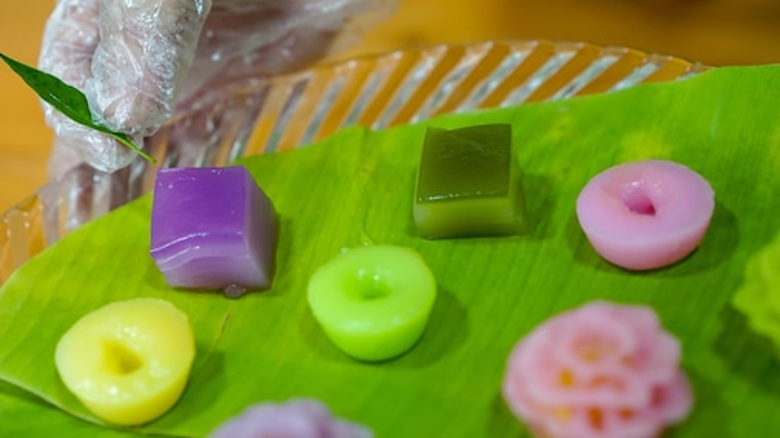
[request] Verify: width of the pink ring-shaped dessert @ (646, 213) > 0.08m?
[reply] No
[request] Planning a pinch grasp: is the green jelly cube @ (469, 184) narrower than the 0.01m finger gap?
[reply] No
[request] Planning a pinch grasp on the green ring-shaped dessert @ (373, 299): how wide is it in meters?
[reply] Roughly 0.034m
